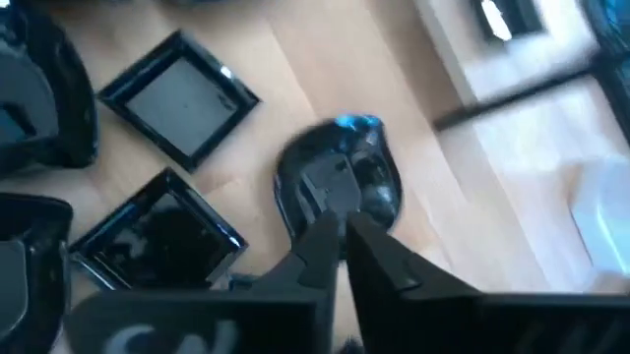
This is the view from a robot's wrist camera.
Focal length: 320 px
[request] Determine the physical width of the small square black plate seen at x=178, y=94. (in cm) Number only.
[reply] 6.4
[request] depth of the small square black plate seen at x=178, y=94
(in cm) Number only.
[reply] 18.7
